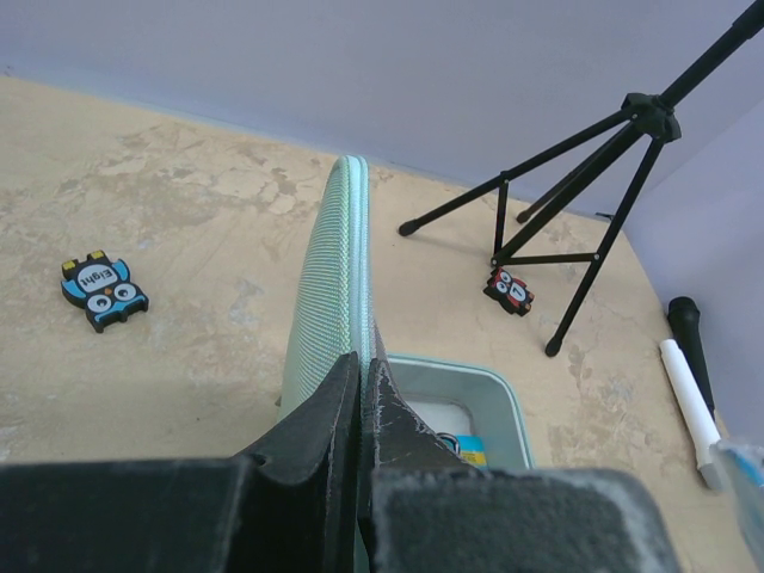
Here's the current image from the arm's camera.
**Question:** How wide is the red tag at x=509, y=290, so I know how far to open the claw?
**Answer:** 0.071 meters

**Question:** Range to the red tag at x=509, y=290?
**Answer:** 0.654 meters

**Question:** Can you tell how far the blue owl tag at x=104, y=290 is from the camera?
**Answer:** 0.411 meters

